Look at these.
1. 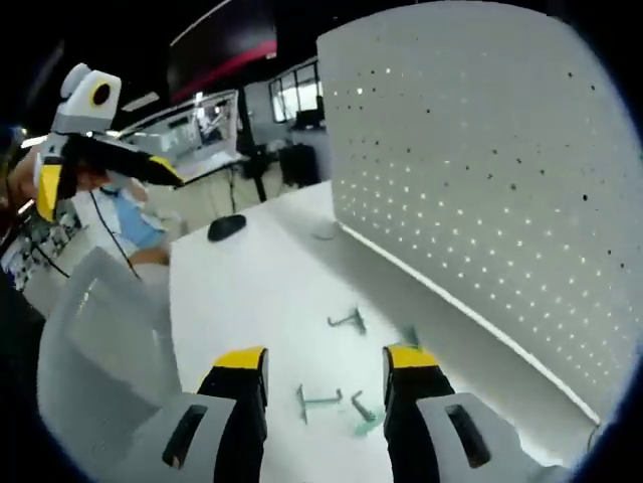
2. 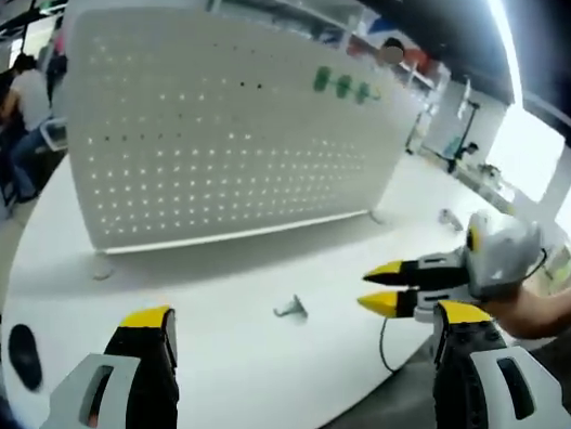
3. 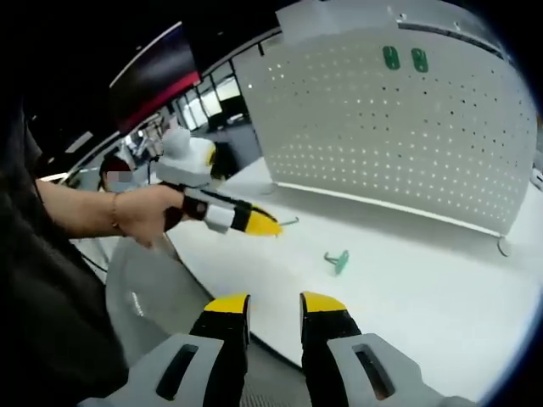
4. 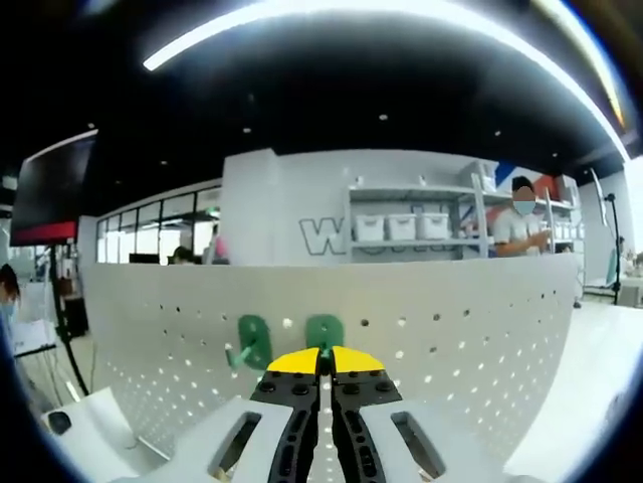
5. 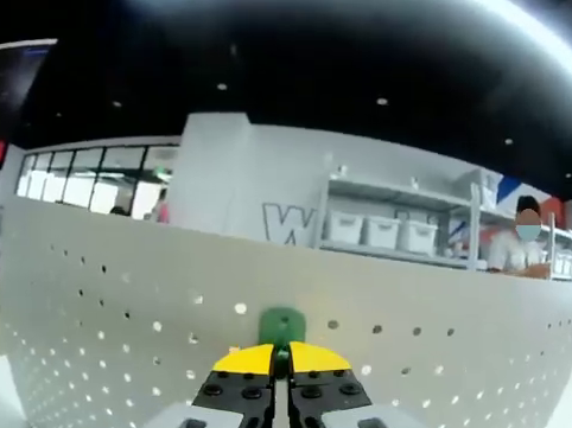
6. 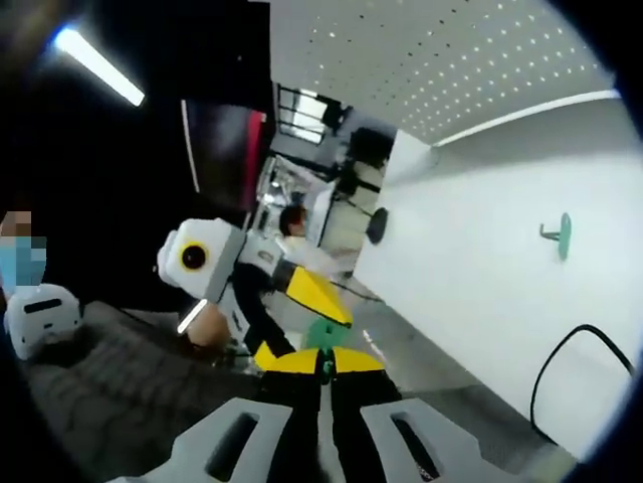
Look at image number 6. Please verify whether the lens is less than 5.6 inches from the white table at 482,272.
no
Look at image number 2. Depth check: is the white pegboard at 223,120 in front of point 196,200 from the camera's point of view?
yes
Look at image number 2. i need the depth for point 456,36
77.3 inches
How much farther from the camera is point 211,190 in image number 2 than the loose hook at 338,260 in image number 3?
2.7 inches
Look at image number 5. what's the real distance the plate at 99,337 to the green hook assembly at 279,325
5.4 inches
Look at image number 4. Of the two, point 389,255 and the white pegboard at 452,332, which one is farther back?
point 389,255
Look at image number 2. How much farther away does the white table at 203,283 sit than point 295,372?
3.3 inches
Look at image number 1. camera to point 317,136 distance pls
88.2 inches
